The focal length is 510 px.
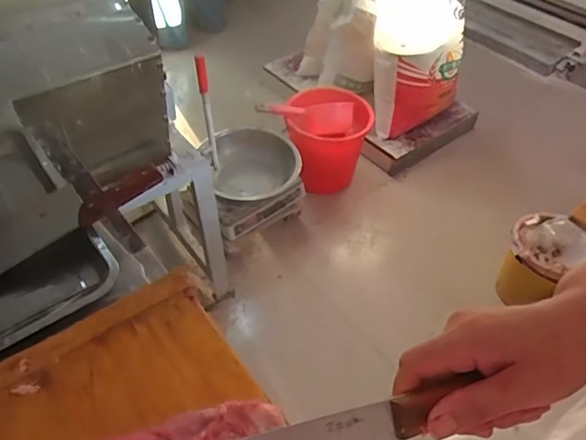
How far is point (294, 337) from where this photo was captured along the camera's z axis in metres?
1.750

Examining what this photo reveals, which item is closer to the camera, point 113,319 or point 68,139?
point 113,319

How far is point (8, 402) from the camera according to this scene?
0.500 m

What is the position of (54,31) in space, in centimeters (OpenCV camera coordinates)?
(-44.1, -34.8, 93.5)

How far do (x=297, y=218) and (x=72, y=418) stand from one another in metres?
1.484

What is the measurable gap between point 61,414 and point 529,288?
1.511 meters

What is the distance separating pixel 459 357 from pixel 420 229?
1.841 meters

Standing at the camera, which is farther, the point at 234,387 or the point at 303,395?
the point at 303,395

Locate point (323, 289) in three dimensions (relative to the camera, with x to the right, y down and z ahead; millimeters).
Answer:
(113, 257, 1898)

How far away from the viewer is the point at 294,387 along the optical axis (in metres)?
1.506

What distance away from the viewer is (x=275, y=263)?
184.2 cm

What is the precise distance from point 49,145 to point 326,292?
125.6 centimetres

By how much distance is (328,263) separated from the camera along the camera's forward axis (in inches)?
76.24

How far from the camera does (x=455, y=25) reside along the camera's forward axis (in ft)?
6.671

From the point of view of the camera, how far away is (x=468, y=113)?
2.510m

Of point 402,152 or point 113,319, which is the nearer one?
point 113,319

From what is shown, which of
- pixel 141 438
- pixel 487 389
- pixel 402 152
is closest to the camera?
pixel 487 389

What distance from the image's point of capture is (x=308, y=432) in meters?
0.346

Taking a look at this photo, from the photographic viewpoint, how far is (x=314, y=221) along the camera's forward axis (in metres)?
1.981

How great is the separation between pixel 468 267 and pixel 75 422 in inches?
76.34

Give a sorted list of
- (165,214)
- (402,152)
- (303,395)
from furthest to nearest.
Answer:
(402,152) → (165,214) → (303,395)

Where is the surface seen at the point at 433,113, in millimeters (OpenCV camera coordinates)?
(633, -482, 2344)

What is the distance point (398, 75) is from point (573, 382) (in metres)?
1.909
